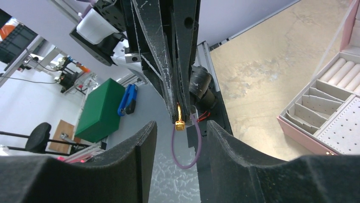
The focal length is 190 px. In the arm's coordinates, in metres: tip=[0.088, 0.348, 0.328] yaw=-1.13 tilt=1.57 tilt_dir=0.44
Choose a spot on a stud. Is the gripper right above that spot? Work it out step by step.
Stud: pixel (180, 123)
Spot straight below the gripper: (181, 123)
Offset right in the image ≈ 0.002 m
Offset up in the image ≈ -0.003 m
Image right, in the arm's axes = (cos(yaw), sin(yaw)) = (cos(-1.13), sin(-1.13)) = (0.427, -0.904)
Image up, in the arm's axes = (-sin(yaw), cos(yaw)) = (0.904, 0.427)
Move = offset right * image right + offset up * image up = 0.002 * (0.427, -0.904) + (-0.003) * (0.904, 0.427) = (-0.002, -0.003) m
New position = tip + move = (0.088, 0.348) + (-0.002, -0.003) = (0.086, 0.345) m
Length of the move = sqrt((-0.002)^2 + (-0.003)^2) = 0.004 m
Lined up (within 0.02 m)? 0.004 < 0.02, so yes
